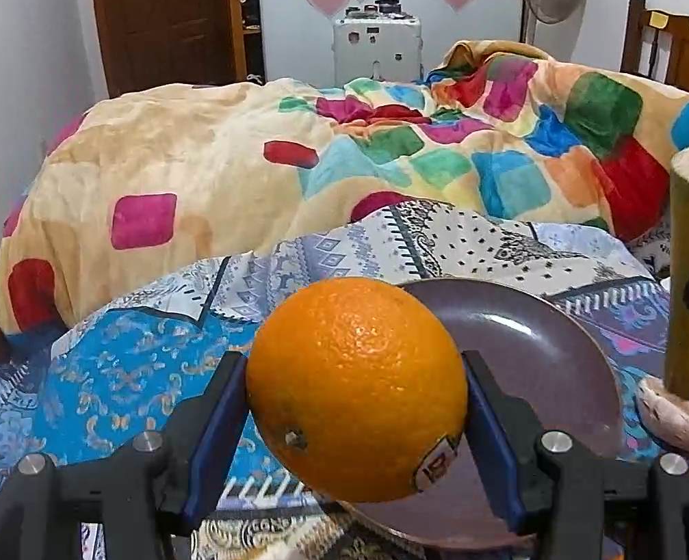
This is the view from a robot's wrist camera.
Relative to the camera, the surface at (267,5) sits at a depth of 64.3 in.
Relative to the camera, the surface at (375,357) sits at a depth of 3.6 in.
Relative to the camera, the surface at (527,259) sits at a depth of 15.6 in.
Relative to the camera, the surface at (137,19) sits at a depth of 76.6 in.
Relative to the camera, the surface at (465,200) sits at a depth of 20.7 in.
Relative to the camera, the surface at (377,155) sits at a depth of 25.1 in.
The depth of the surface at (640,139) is 20.8 in.
